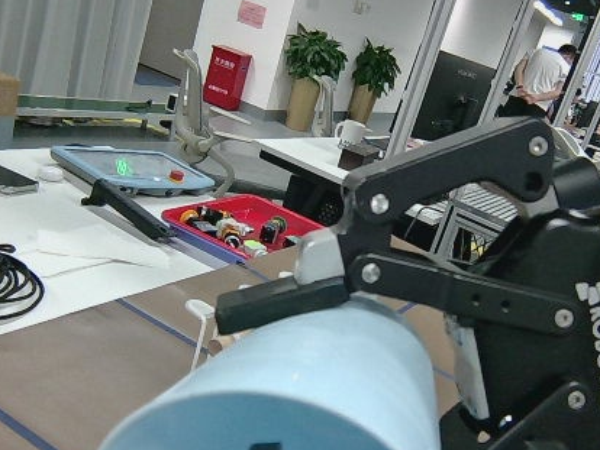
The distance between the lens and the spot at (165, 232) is 47.8 inches.
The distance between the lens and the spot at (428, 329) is 39.8 inches.
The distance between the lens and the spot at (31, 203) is 48.4 inches.
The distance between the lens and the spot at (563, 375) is 7.5 inches.
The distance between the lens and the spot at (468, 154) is 7.1 inches.
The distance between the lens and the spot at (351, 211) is 7.2 inches.
